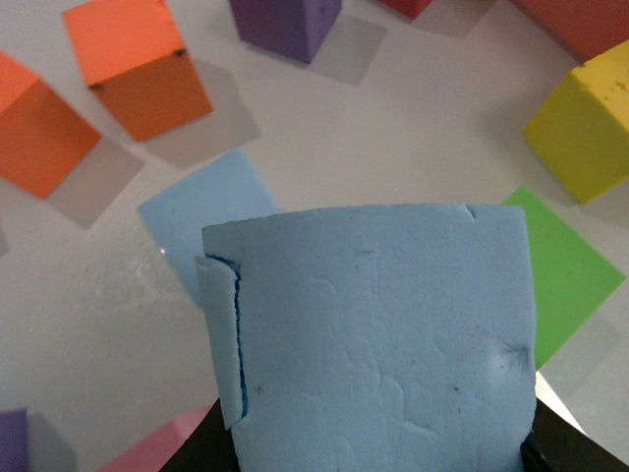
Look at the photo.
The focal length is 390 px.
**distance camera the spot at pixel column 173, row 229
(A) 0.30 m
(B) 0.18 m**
B

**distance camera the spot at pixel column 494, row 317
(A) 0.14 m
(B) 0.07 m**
B

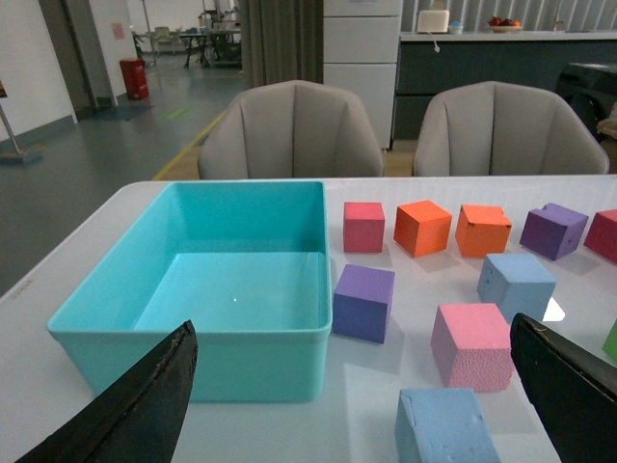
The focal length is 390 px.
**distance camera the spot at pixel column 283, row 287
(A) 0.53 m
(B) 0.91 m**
A

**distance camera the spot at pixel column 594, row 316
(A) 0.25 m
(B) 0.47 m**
B

